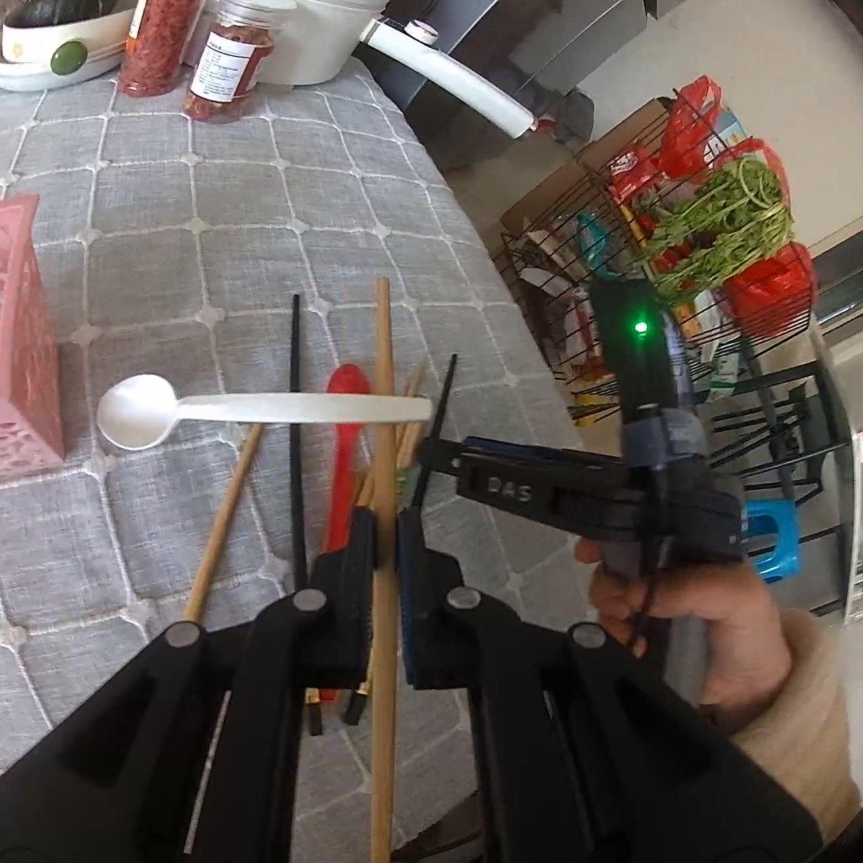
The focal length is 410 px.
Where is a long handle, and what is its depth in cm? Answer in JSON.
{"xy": [334, 409], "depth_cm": 13.5}
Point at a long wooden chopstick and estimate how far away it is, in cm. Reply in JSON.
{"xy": [386, 588], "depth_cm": 11.6}
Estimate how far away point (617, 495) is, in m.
0.12
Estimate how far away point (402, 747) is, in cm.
17.4
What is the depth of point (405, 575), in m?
0.09
